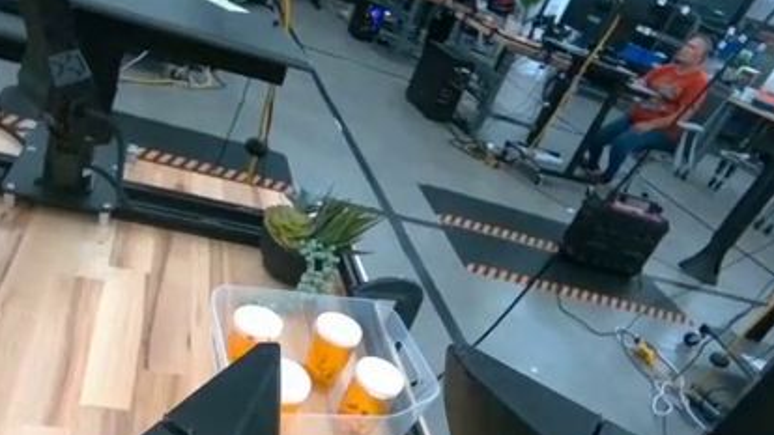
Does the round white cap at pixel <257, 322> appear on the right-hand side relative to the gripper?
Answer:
No
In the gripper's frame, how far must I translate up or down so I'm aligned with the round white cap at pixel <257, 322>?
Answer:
Down 7.3 inches
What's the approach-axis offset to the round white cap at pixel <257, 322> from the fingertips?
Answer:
About 15.7 inches
